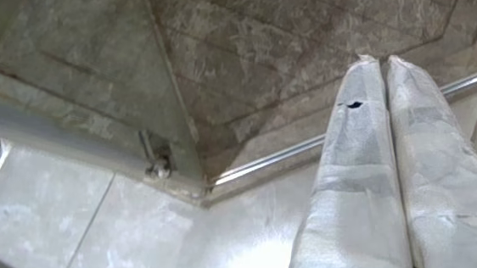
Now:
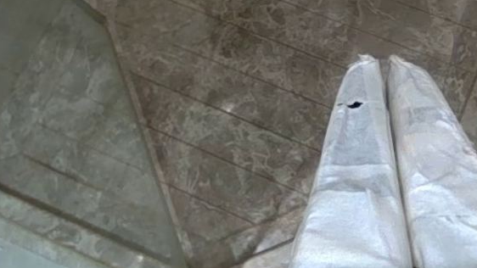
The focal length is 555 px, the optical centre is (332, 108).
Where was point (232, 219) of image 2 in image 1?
[236, 104]
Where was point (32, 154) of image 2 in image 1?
[48, 48]
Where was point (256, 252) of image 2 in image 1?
[259, 133]
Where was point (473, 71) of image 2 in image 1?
out of view
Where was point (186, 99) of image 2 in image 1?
out of view
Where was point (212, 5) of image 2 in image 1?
out of view
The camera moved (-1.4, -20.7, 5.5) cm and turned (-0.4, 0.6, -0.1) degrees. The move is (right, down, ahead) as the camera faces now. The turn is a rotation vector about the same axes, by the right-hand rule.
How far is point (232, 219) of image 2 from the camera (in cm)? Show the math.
Same point in image 1: (236, 104)
Lens distortion: small
With the camera's turn undone = (236, 104) rotated by (0.4, -0.6, 0.1) degrees = (230, 100)
Disparity in y = 100 - 219 = -119 px
Pixels from centre = 100 - 108 = -8 px
Depth = (focal length * move down - pixels from centre * move ahead) / disparity = (555 * (-20.7) - (-8) * 5.5) / (-119) = (-11488.5 - (-44)) / (-119) = -11444.5 / (-119) = 96.2 cm
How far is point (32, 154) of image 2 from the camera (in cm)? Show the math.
Same point in image 1: (48, 48)
Lens distortion: small
With the camera's turn undone = (48, 48) rotated by (0.4, -0.6, 0.1) degrees = (41, 43)
Disparity in y = 43 - 154 = -111 px
Pixels from centre = 43 - 108 = -65 px
Depth = (focal length * move down - pixels from centre * move ahead) / disparity = (555 * (-20.7) - (-65) * 5.5) / (-111) = (-11488.5 - (-357.5)) / (-111) = -11131 / (-111) = 100.3 cm
